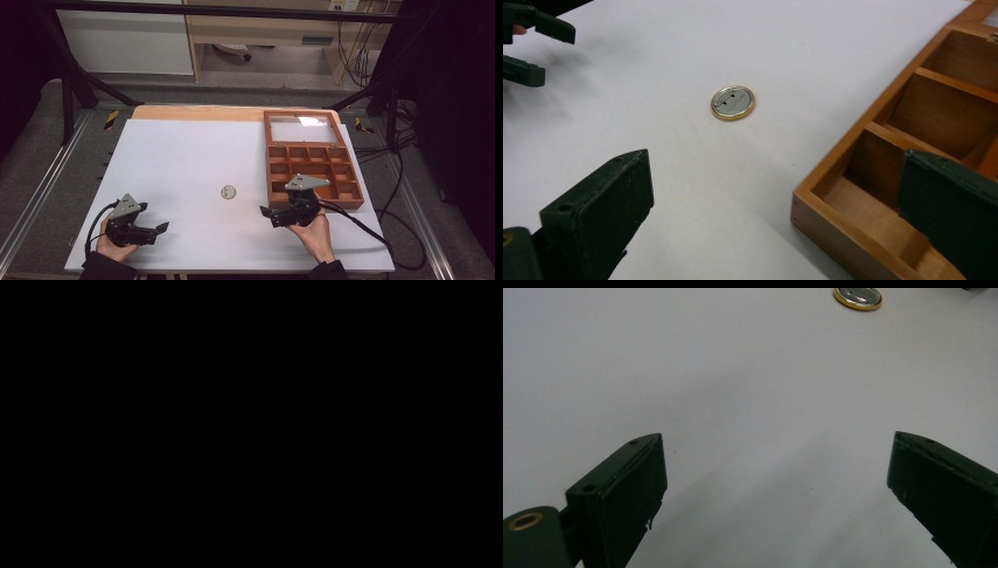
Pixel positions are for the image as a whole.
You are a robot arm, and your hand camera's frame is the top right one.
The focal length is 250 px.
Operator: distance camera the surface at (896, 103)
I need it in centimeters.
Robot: About 19 cm from the camera.
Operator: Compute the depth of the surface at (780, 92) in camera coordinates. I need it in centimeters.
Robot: The depth is 25 cm.
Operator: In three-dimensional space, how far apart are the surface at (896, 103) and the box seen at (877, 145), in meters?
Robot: Around 0.06 m, point to point.
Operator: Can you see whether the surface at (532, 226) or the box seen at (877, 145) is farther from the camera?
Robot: The farther one is the surface at (532, 226).
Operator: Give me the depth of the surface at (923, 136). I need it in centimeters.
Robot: I'd estimate 20 cm.
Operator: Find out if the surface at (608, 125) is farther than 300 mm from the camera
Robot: no
